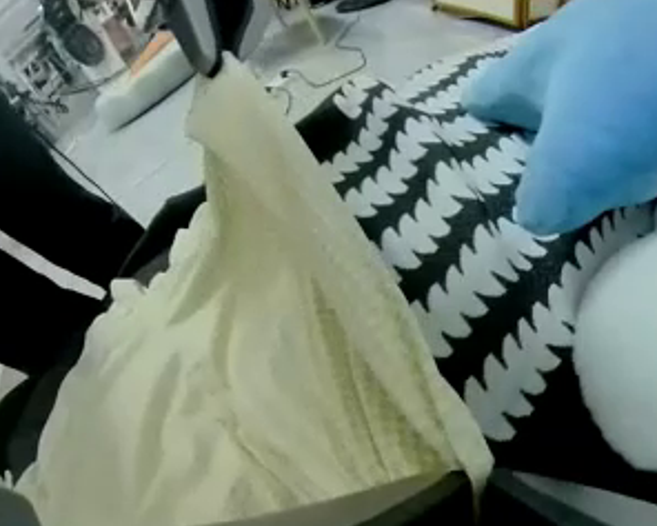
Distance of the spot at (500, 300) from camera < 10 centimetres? nope
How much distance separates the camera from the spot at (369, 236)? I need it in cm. 26.0 centimetres
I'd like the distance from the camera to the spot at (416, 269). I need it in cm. 22.2 centimetres
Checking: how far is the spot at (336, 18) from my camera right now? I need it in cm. 201.1 centimetres
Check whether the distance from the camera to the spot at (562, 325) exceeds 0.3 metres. nope
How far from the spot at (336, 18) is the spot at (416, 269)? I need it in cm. 235.3 centimetres
